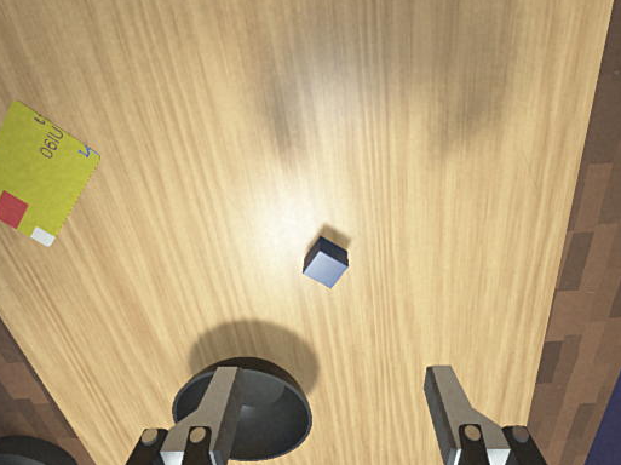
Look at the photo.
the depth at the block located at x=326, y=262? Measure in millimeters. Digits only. 225
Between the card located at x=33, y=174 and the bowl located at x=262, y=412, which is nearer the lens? card
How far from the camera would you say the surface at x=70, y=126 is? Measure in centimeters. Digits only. 21.6
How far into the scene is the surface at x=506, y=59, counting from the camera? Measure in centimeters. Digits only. 18.2
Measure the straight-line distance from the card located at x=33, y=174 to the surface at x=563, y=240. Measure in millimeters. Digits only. 358
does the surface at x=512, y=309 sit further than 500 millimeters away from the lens No.
